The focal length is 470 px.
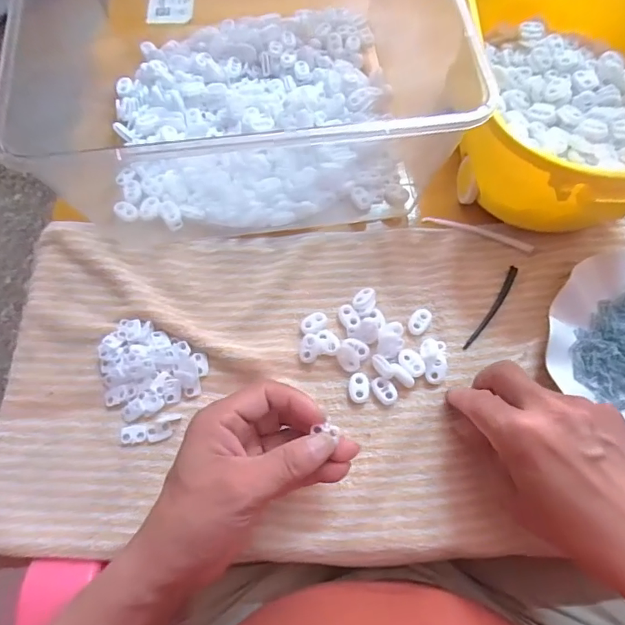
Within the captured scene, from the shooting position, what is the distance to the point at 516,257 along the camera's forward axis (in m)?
0.41

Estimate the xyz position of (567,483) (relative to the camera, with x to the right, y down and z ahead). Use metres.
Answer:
(0.144, 0.097, 0.269)

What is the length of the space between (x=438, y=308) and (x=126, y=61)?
405 millimetres

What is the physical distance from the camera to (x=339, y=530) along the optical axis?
0.33m

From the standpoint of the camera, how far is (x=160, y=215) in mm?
395

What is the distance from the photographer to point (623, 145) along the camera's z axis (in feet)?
1.23

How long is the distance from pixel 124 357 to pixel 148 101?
24.8 cm

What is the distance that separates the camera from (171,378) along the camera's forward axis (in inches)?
14.11

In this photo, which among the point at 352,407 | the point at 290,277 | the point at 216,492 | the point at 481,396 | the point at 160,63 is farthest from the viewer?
the point at 160,63

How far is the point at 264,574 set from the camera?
1.195ft

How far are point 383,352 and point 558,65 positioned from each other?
29.8cm

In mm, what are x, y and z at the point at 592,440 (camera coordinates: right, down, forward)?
(160, 73, 271)

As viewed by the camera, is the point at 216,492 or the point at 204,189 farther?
the point at 204,189

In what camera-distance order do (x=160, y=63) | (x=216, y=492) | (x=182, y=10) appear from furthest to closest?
1. (x=182, y=10)
2. (x=160, y=63)
3. (x=216, y=492)

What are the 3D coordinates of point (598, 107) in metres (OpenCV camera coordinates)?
(0.241, -0.173, 0.399)

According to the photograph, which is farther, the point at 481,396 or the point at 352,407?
the point at 352,407

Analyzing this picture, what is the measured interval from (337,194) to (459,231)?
111mm

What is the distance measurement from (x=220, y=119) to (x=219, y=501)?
0.34 meters

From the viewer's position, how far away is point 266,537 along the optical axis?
32.1cm

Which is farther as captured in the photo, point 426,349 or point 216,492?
point 426,349

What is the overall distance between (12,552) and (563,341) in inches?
16.52

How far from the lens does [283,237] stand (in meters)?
0.41

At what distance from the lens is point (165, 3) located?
0.52 metres
